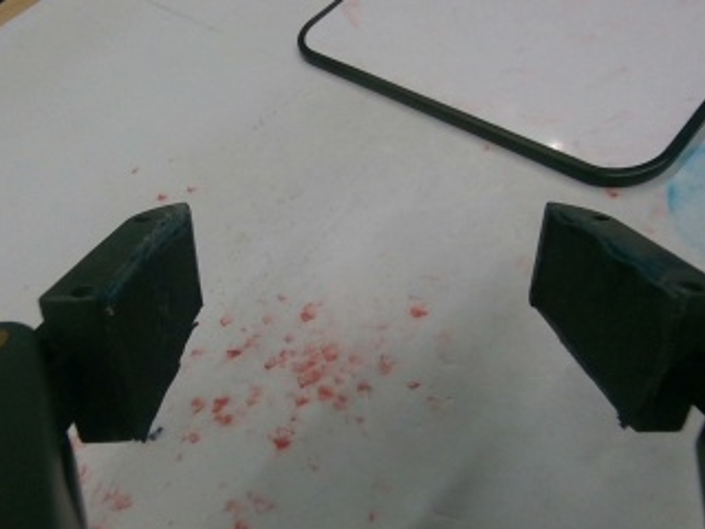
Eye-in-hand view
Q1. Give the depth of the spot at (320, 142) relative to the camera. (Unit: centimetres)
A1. About 18.1 centimetres.

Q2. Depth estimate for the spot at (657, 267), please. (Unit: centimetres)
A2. About 7.6 centimetres from the camera.

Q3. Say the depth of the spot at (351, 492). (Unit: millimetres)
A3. Somewhere near 116 millimetres.

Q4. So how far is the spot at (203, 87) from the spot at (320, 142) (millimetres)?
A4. Around 75 millimetres.

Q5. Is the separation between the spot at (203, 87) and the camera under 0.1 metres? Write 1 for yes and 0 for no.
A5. 0

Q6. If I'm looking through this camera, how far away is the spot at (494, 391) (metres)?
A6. It's 0.121 metres away.

